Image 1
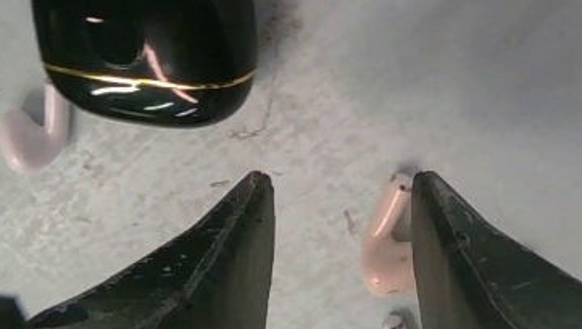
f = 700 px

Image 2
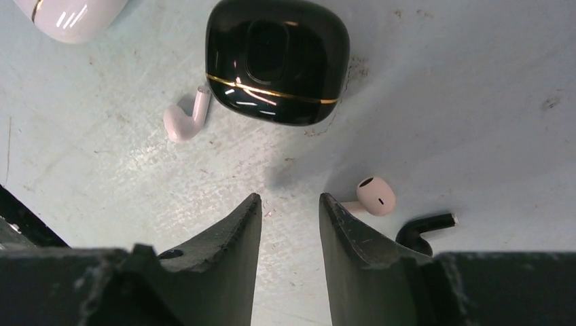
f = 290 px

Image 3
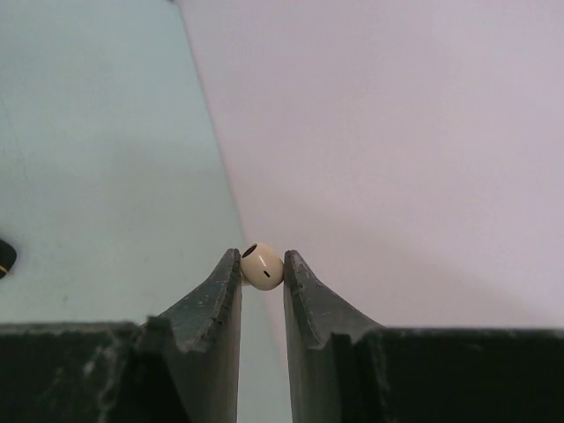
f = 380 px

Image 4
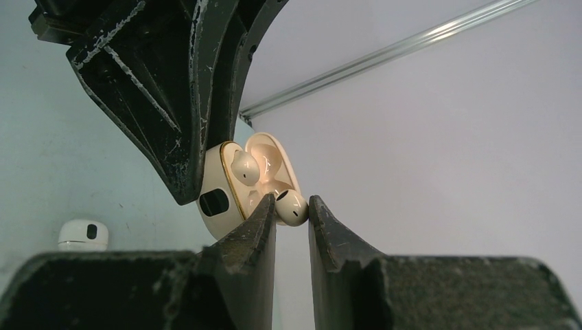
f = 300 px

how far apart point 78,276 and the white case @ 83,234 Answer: Approximately 38.8 centimeters.
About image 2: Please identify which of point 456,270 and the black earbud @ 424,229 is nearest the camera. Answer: Point 456,270 sits closer.
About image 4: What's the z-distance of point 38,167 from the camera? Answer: About 34.4 centimeters from the camera.
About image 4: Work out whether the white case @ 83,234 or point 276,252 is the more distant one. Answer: It would be point 276,252.
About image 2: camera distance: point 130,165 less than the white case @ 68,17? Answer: Nope
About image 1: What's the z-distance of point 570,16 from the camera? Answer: The camera is 13.8 centimeters from point 570,16.
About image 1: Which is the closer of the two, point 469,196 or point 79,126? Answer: It looks like point 469,196 is nearer.
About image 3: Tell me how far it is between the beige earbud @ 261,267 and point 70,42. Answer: About 59.0 centimeters.
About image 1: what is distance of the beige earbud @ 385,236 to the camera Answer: I'd say 18.1 centimeters.
